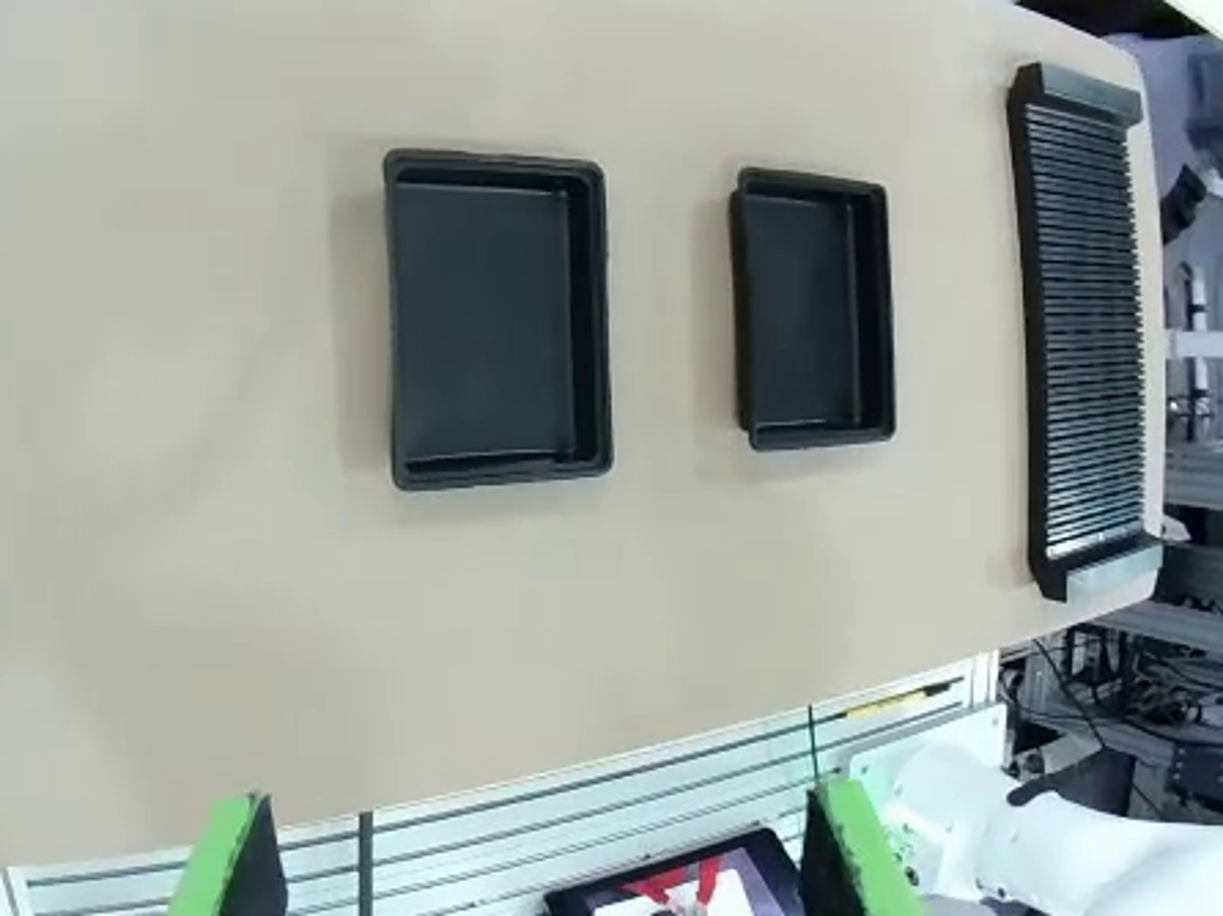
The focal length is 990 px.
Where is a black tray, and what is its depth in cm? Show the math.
Location: (494, 234)
Opposite edges: (494, 157), (502, 481)
Size in the image = √((502 - 494)² + (481 - 157)²) = 324 px
True size ≈ 18.9 cm
Distance = focal length · true size / size in the image = 990 · 18.9 / 324 = 57.8 cm
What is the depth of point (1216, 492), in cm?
161.3
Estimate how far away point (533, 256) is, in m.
0.591
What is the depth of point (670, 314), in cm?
64.0
